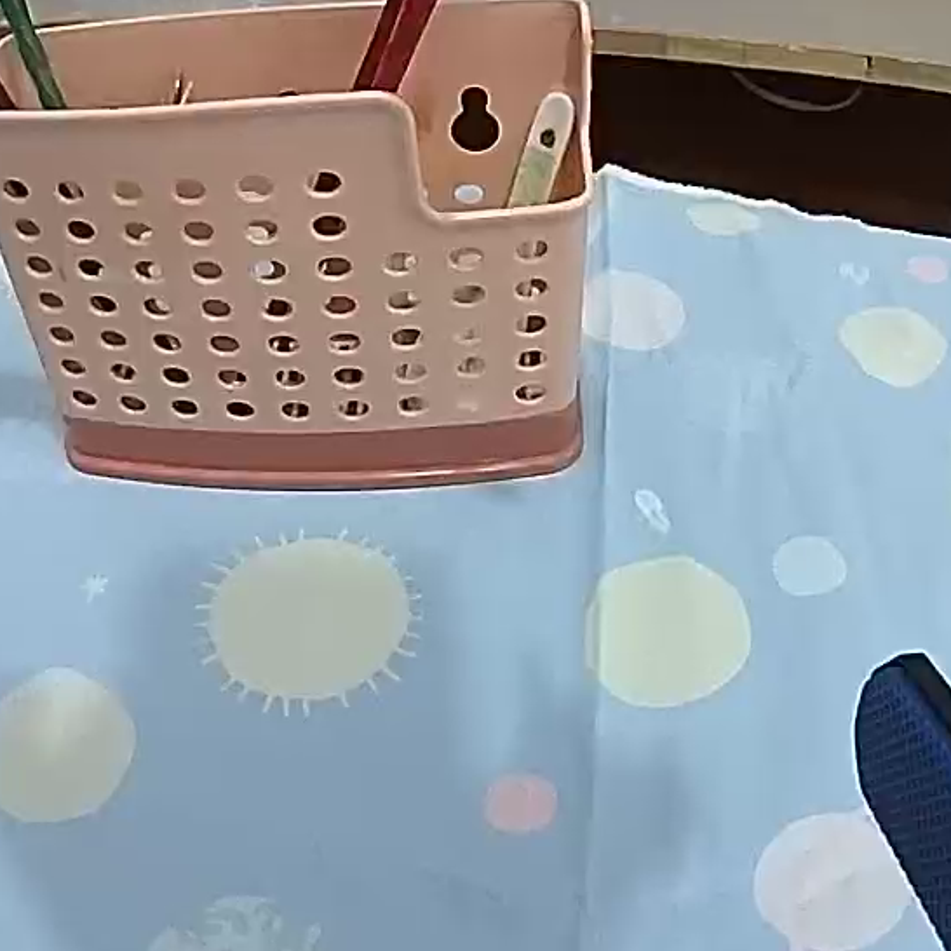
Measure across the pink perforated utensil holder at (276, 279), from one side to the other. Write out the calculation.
Physical size: about 16.1 cm
Opposite edges: (270, 7), (289, 487)
Apparent size = sqrt((289 - 270)^2 + (487 - 7)^2) = 480 px
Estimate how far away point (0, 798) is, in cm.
27.6
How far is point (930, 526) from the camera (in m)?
0.334
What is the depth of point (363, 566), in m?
0.340
